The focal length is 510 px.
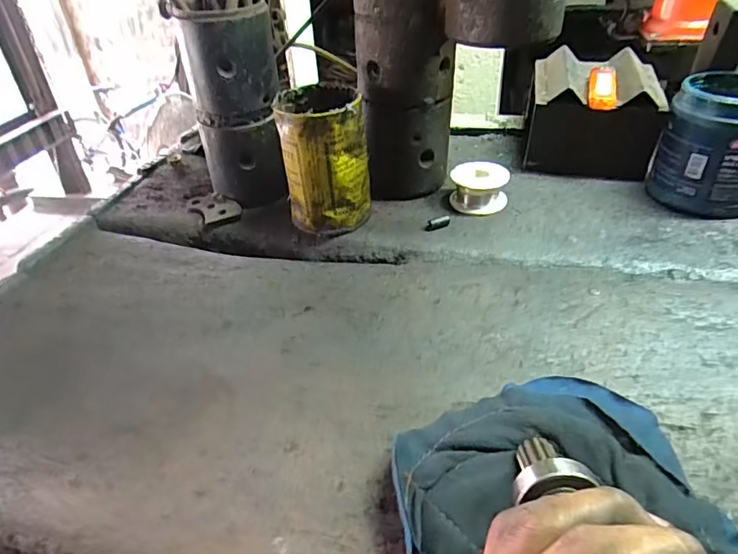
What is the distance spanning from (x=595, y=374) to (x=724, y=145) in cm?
24.1

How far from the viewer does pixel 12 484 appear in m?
0.289

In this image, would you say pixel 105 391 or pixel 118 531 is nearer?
pixel 118 531

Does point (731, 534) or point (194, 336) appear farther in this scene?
point (194, 336)

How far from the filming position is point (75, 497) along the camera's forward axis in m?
0.283

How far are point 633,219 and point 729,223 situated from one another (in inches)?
3.09

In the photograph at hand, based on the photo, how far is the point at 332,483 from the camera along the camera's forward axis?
28.1 centimetres

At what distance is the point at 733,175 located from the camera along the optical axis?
1.398ft

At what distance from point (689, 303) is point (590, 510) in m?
0.249

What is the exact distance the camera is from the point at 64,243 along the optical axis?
1.494 ft

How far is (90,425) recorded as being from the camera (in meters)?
0.325

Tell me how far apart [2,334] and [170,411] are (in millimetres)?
165

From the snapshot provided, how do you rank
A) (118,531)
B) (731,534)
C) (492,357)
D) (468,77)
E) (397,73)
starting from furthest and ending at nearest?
(468,77), (397,73), (492,357), (118,531), (731,534)

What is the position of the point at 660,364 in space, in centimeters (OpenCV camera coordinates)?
(18.8, 5.6, 32.9)

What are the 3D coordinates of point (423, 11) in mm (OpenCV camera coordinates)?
(43, -212, 406)

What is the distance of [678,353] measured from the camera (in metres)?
0.334

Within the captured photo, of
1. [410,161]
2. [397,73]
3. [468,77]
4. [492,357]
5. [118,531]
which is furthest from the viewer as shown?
[468,77]

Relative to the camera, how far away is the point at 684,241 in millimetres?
425

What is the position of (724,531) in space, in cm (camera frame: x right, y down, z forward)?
(16.8, 12.0, 24.1)

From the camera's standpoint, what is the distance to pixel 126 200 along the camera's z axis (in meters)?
0.526

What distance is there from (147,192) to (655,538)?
523 millimetres

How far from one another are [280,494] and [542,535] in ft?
0.490
